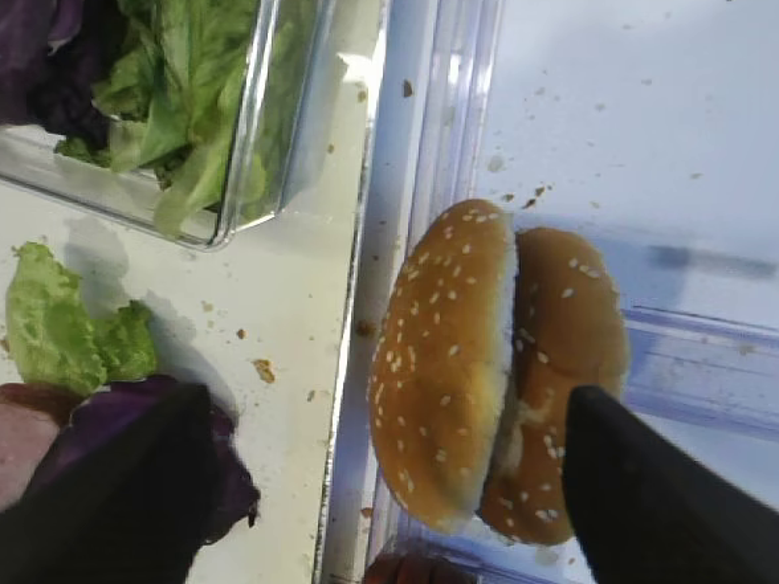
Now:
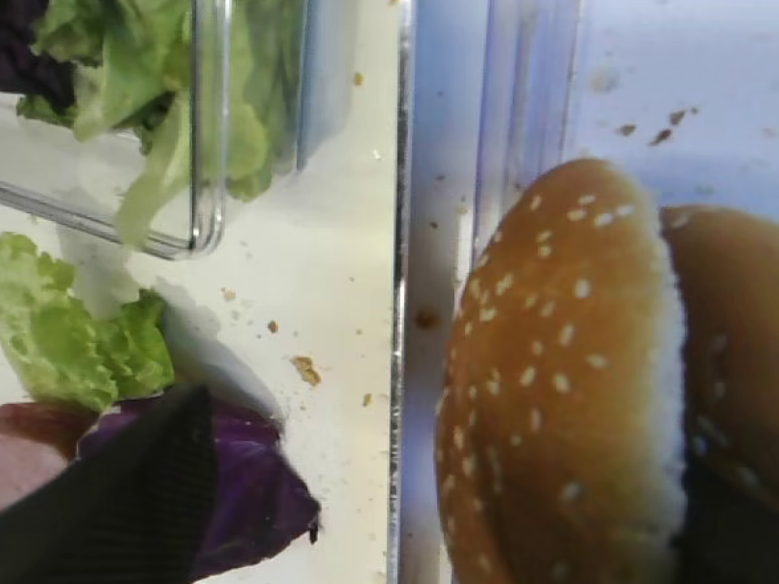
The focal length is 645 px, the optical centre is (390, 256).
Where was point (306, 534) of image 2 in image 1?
[246, 518]
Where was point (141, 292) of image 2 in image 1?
[131, 302]
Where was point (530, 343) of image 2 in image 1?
[437, 280]
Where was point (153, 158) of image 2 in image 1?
[174, 188]
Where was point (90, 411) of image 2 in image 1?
[77, 394]
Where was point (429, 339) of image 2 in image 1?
[365, 345]
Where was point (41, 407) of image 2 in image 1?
[37, 386]
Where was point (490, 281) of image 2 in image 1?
[415, 259]
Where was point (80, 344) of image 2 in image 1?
[79, 336]
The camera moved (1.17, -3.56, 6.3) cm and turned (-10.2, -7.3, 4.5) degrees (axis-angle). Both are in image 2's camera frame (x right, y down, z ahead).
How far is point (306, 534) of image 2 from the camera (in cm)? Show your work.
In image 1: (246, 518)
Lens distortion: small
Without the rotation = (246, 518) rotated by (10.2, 7.3, -4.5) degrees = (351, 395)
Shift in y = 395 - 534 = -139 px
Pixels from centre = 395 - 256 = 139 px
Depth = (focal length * move down - pixels from centre * move ahead) / shift = (645 * (-3.56) - 139 * 6.3) / (-139) = (-2296.2 - 875.7) / (-139) = -3171.9 / (-139) = 22.8 cm
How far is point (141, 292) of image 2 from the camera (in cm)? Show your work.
In image 1: (131, 302)
Lens distortion: small
Without the rotation = (131, 302) rotated by (10.2, 7.3, -4.5) degrees = (222, 204)
Shift in y = 204 - 292 = -88 px
Pixels from centre = 204 - 256 = -52 px
Depth = (focal length * move down - pixels from centre * move ahead) / shift = (645 * (-3.56) - (-52) * 6.3) / (-88) = (-2296.2 - (-327.6)) / (-88) = -1968.6 / (-88) = 22.4 cm
